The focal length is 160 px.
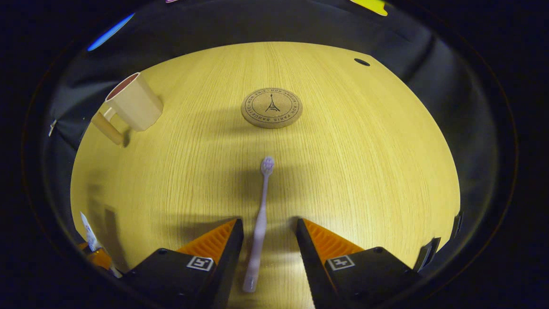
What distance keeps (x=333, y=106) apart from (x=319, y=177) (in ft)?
0.478

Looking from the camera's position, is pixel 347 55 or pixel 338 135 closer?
pixel 338 135

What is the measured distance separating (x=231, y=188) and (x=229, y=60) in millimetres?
360

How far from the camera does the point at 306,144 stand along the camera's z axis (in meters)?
0.198

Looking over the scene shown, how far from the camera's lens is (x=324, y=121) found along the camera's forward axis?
219 millimetres

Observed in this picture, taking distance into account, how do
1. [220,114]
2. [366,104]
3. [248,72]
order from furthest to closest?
[248,72], [366,104], [220,114]

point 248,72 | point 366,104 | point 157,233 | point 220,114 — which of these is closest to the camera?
point 157,233

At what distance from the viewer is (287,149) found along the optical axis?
0.638 ft

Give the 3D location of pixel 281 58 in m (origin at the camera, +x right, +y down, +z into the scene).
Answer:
(0.022, -0.283, 0.322)

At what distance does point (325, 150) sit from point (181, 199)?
19.9 cm

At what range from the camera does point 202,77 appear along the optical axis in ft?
0.912

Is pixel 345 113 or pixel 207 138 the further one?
pixel 345 113

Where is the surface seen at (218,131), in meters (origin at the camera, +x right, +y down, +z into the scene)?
(-0.080, -0.038, 0.205)

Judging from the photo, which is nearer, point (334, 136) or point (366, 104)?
point (334, 136)

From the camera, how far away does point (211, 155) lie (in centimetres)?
18.7

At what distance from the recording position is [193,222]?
14.5cm

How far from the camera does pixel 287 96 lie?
0.784ft

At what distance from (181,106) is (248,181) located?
20.5cm

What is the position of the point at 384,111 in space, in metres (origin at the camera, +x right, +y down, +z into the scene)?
(0.228, -0.100, 0.243)

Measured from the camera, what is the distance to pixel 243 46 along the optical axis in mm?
370

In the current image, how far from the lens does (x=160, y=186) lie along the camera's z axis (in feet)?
0.534

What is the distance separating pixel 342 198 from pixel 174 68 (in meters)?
0.550

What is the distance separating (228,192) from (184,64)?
453 mm
